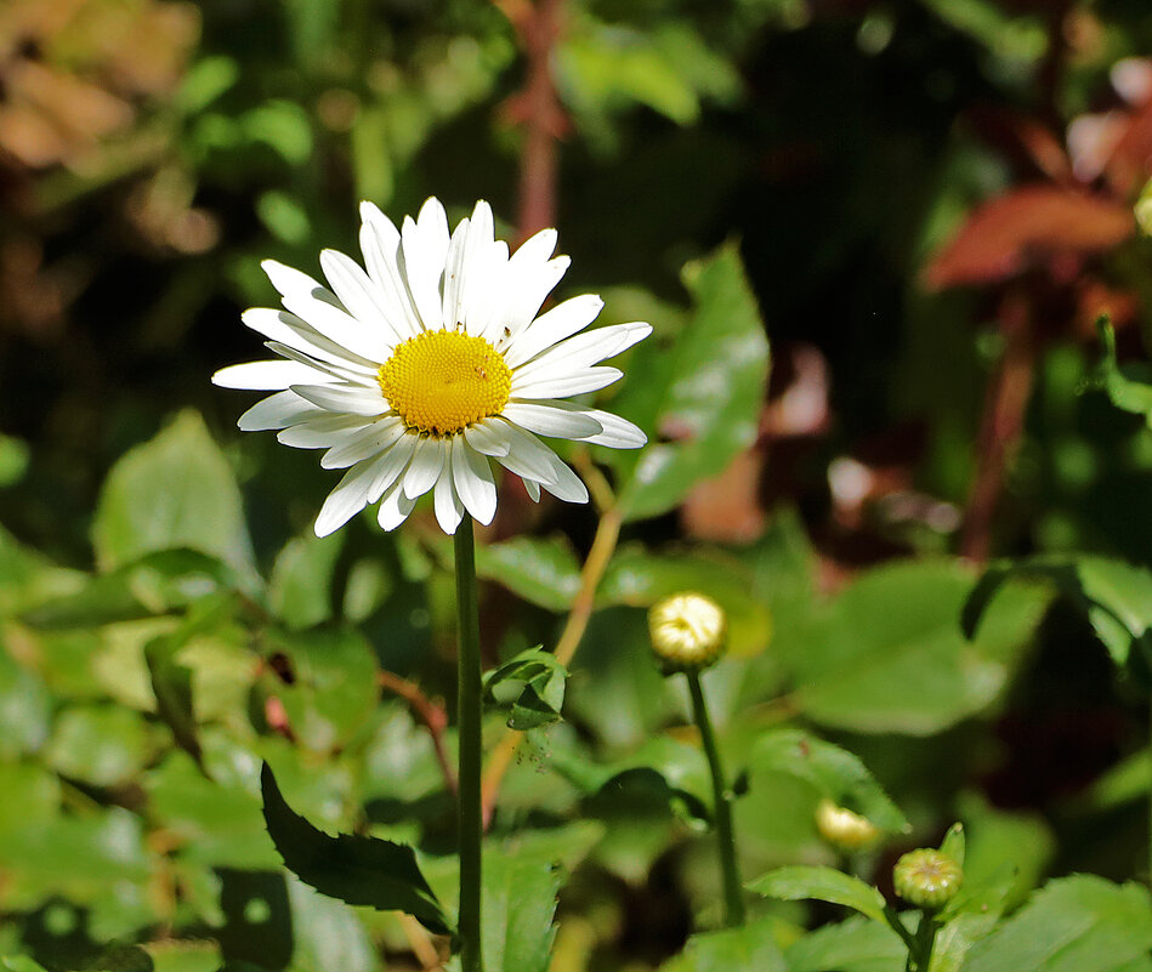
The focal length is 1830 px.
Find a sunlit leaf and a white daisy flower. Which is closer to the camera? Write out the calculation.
Sunlit leaf: pixel (698, 388), depth: about 32.8 cm
White daisy flower: pixel (435, 367), depth: about 25.4 cm
Compare the depths: 25.4 < 32.8
Answer: white daisy flower
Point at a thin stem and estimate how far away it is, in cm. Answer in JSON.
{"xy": [563, 643], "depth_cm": 30.8}
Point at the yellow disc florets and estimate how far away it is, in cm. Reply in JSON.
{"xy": [446, 381], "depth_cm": 25.2}
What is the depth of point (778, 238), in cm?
44.5
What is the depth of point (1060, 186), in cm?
36.9
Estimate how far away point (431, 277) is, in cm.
26.7
